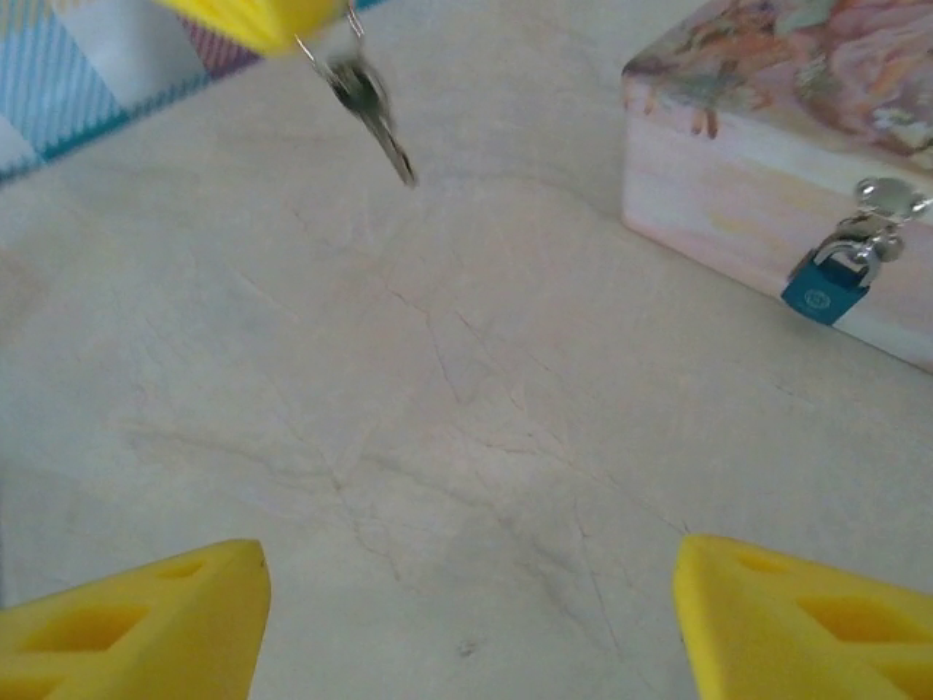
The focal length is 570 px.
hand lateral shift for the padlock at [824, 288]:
right: 15 cm
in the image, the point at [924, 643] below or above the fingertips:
below
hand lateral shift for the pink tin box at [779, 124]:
right: 12 cm
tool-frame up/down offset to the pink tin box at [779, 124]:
up: 5 cm
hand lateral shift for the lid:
right: 14 cm
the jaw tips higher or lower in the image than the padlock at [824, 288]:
lower
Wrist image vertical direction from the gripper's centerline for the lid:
up
